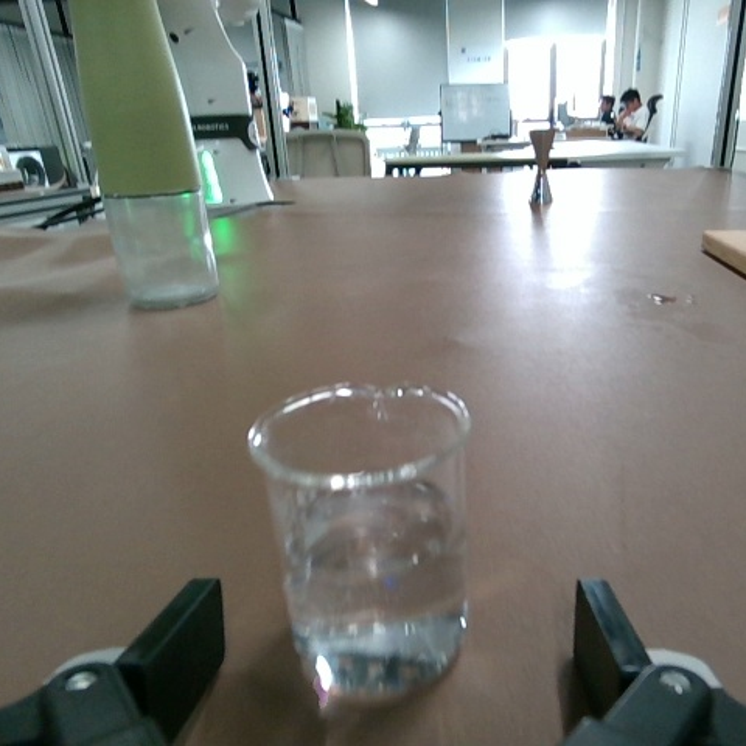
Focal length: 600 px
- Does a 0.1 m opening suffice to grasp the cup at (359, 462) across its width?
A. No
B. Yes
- B
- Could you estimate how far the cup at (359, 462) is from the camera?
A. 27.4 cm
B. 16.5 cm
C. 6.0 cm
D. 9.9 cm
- B
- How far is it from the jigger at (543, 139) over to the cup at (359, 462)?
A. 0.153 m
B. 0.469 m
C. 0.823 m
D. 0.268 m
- C
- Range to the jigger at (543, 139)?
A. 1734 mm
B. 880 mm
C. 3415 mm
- B
